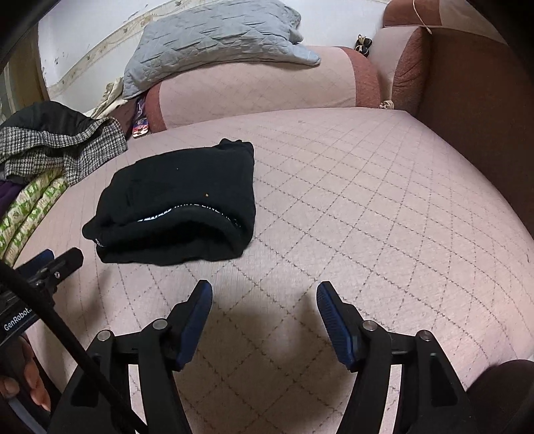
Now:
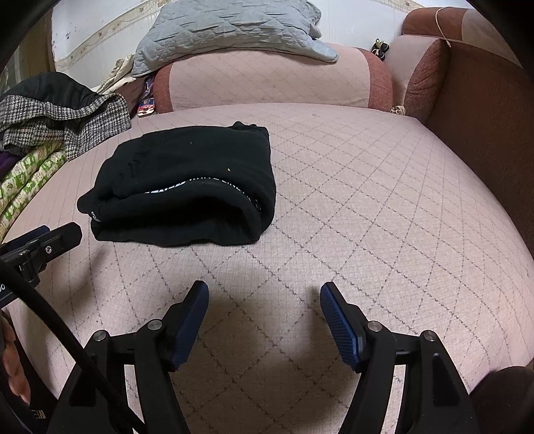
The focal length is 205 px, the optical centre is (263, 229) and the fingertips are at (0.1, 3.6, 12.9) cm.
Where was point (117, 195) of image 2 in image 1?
[116, 222]
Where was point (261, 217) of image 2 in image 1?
[241, 233]
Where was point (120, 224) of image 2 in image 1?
[123, 247]
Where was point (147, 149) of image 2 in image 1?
[140, 176]
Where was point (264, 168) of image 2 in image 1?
[241, 188]
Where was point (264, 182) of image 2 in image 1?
[240, 202]
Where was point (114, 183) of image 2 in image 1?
[113, 212]
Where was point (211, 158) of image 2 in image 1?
[194, 184]
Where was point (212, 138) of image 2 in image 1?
[196, 163]
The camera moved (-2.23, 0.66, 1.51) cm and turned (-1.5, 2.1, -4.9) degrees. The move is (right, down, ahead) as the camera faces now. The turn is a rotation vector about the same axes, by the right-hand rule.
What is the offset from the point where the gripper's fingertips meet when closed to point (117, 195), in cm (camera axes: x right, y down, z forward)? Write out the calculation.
Match in image 1: (116, 222)
Lens distortion: too large to triangulate
Estimated depth ≈ 14.0 cm
Right of the camera ≈ -12.4 cm
Down from the camera ≈ -2.9 cm
From the fingertips = (right, down, depth) - fingertips = (-12.4, -2.9, 14.0) - (0.1, 3.6, 12.9) = (-12.5, -6.5, 1.1) cm
Between the fingers? no
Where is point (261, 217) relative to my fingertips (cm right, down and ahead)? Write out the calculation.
Match in image 1: (241, 233)
Lens distortion: small
Without the rotation = (241, 233) rotated by (1.5, -2.1, 4.9) degrees = (233, 225)
Shift in x = 233 - 261 = -28 px
Pixels from centre = 233 - 263 = -30 px
Depth = (focal length · move right - pixels from centre · move ahead) / shift = (205 · (-2.23) - (-30) · 1.51) / (-28) = (-457.15 - (-45.3)) / (-28) = -411.85 / (-28) = 14.7 cm
Right of the camera = (x - centre x) · depth / focal length = (261 - 263) · 14.7 / 205 = -0.1 cm
Down from the camera = (y - centre y) · depth / focal length = (217 - 229) · 14.7 / 205 = -0.9 cm
From the fingertips = (right, down, depth) - fingertips = (-0.1, -0.9, 14.7) - (0.1, 3.6, 12.9) = (-0.2, -4.5, 1.8) cm
Between the fingers? no
